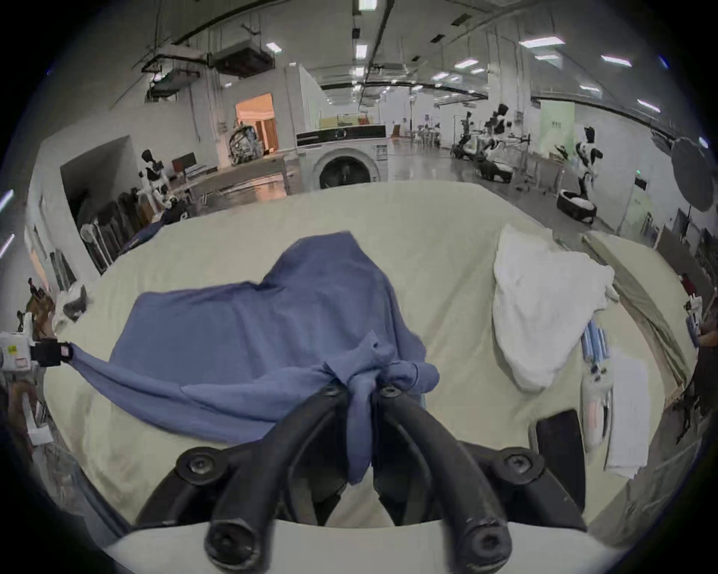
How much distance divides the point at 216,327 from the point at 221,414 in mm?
200

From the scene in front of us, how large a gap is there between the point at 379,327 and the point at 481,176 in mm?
4348

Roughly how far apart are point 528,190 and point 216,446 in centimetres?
470.5

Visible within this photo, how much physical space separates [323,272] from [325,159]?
1163 millimetres

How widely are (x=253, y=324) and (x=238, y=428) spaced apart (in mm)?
193

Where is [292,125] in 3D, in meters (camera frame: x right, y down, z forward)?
(-1.826, -4.470, 4.565)

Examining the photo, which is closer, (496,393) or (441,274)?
(496,393)

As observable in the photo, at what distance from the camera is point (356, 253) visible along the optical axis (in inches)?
16.21

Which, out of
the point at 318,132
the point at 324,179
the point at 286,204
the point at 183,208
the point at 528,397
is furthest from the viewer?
the point at 183,208

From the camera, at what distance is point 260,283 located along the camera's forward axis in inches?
14.63

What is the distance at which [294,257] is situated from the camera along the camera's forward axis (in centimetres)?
39.0

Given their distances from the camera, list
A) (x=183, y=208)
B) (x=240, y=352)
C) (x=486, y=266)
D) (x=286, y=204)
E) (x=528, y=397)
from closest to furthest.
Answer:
(x=528, y=397), (x=240, y=352), (x=486, y=266), (x=286, y=204), (x=183, y=208)

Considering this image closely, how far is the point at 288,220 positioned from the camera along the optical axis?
0.617 m

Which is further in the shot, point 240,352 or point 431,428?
point 240,352

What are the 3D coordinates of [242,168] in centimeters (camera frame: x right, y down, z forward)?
(-69.2, -70.5, 101.5)

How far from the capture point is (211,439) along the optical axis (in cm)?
14.8

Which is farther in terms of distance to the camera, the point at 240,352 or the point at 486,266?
the point at 486,266

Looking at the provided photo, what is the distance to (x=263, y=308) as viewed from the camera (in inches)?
13.52

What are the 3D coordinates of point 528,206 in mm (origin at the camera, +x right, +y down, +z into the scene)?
(2449, -1159, 2279)

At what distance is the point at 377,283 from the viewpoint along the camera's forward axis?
348 mm

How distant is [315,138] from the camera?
1.116 metres

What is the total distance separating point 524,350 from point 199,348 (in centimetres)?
49.4

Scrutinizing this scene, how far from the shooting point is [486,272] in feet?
1.183
